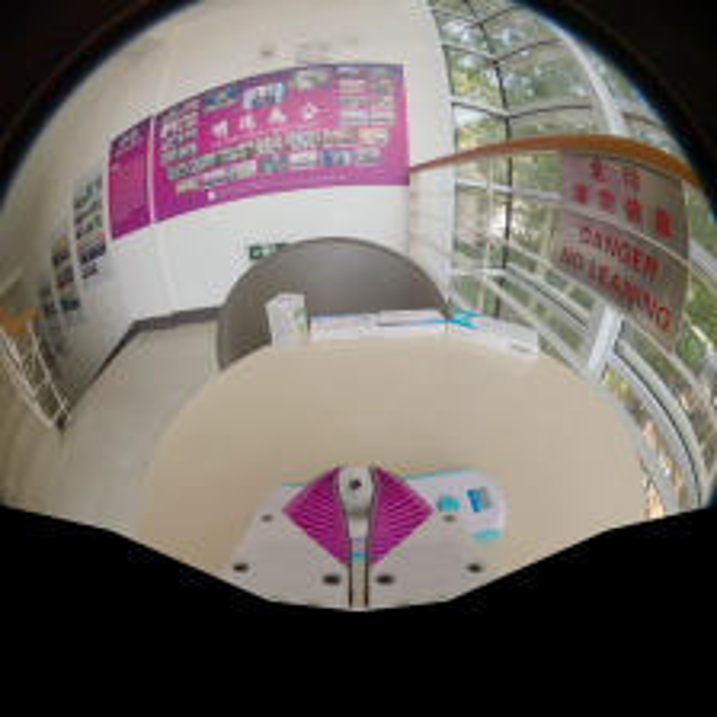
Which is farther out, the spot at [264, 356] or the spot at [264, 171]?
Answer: The spot at [264, 171].
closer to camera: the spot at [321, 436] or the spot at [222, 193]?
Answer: The spot at [321, 436].
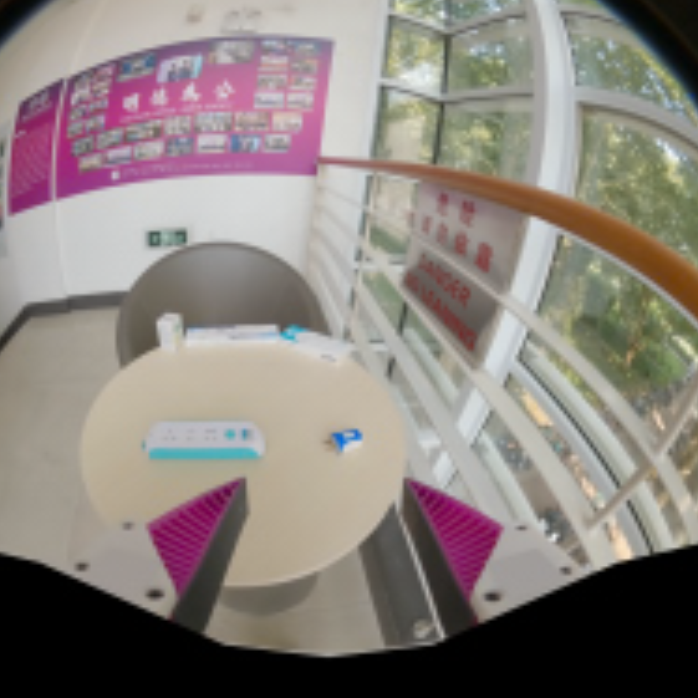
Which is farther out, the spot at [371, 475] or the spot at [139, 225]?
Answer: The spot at [139, 225].
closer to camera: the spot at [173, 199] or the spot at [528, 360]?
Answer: The spot at [528, 360].
